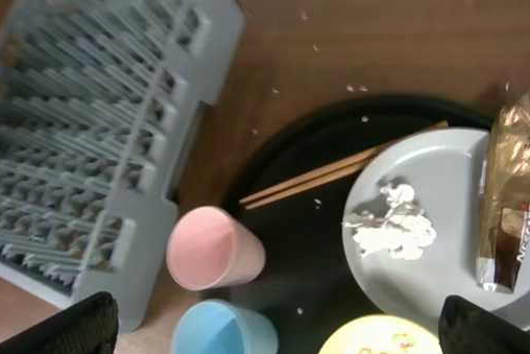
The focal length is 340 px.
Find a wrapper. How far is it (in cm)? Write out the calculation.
Pixel: (512, 179)
Edges: (497, 291), (523, 95)
Size in the image = sqrt((523 - 497)^2 + (291 - 95)^2) = 198 px
Real size ≈ 16.8 cm
Depth = focal length * real size / size in the image = 340 * 16.8 / 198 = 28.8 cm
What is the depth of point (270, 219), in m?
0.390
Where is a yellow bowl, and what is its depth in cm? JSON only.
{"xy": [368, 332], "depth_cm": 27.5}
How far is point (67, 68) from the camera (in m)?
0.581
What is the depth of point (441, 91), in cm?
35.7
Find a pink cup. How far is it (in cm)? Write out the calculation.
Pixel: (215, 254)
Edges: (208, 207), (220, 286)
Size in the image = sqrt((220 - 208)^2 + (286 - 207)^2) = 80 px
Real size ≈ 7.5 cm
Depth = focal length * real size / size in the image = 340 * 7.5 / 80 = 31.9 cm
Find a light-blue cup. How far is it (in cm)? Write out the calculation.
Pixel: (224, 337)
Edges: (173, 337), (276, 337)
Size in the image = 276 - 173 = 103 px
Real size ≈ 9.8 cm
Depth = focal length * real size / size in the image = 340 * 9.8 / 103 = 32.3 cm
